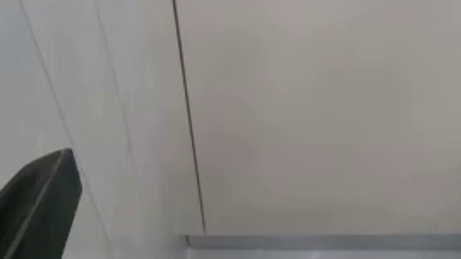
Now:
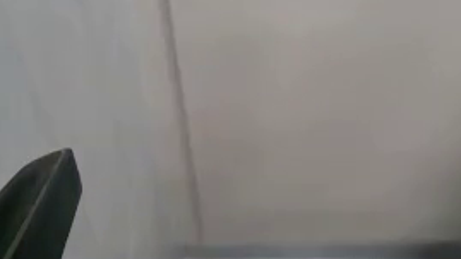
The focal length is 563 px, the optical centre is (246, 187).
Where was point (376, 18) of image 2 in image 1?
[379, 9]
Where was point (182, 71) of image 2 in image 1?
[186, 62]
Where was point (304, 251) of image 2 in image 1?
[307, 244]
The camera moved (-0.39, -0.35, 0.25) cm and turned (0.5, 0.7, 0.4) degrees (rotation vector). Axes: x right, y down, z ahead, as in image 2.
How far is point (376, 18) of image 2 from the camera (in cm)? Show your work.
Match in image 1: (379, 9)
Lens distortion: small
Corrected for the turn = (379, 9) rotated by (-0.5, -0.7, -0.4) degrees = (370, 14)
Parallax in x = 370 - 376 = -6 px, too small to triangulate
Depth ~ 46.3 cm
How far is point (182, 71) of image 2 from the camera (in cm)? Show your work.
Match in image 1: (186, 62)
Lens distortion: small
Corrected for the turn = (186, 62) rotated by (-0.5, -0.7, -0.4) degrees = (178, 67)
Parallax in x = 178 - 182 = -4 px, too small to triangulate
Depth ~ 49.5 cm
